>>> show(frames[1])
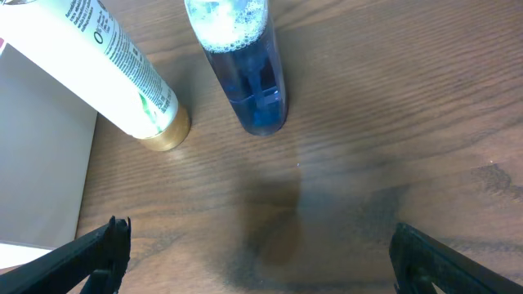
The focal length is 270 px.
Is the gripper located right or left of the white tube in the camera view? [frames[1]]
Right

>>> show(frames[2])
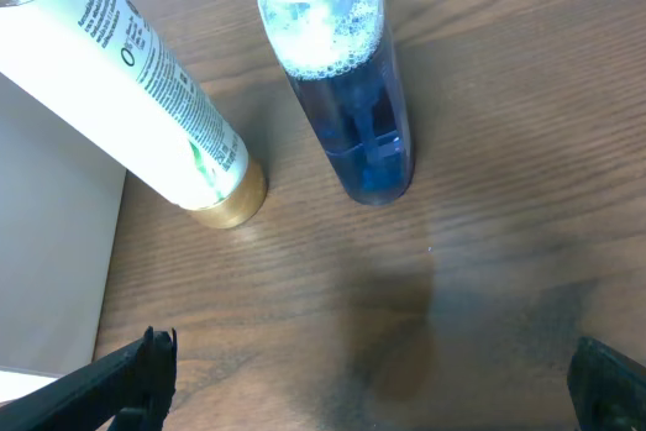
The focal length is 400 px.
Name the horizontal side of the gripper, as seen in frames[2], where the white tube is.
Left

